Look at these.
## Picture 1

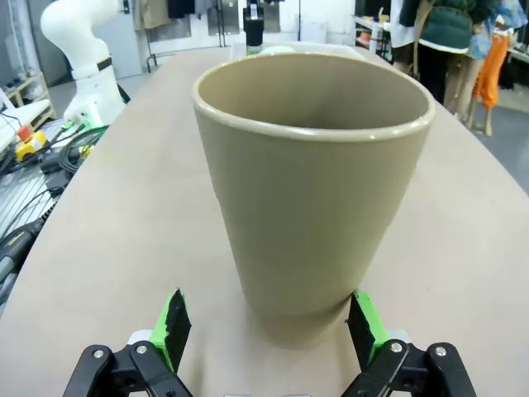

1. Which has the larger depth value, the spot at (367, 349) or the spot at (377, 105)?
The spot at (377, 105)
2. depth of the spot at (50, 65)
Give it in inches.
About 133.2 inches
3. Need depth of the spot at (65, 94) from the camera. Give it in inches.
About 126.3 inches
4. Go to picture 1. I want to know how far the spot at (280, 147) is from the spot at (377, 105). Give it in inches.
About 2.9 inches
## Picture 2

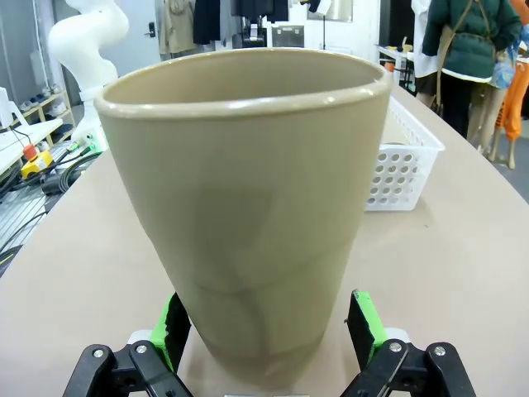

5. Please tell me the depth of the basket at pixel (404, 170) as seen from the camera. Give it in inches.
About 9.4 inches
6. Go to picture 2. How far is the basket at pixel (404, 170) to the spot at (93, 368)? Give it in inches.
About 9.9 inches
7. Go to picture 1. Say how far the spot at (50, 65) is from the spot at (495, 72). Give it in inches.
About 218.5 inches
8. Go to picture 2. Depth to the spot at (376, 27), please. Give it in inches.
About 119.8 inches
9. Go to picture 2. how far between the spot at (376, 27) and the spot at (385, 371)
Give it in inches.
About 155.0 inches
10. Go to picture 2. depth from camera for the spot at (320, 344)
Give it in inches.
About 6.7 inches
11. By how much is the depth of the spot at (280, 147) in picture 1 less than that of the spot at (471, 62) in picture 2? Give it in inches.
43.1 inches
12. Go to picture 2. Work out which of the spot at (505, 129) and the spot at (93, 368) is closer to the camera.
The spot at (93, 368)
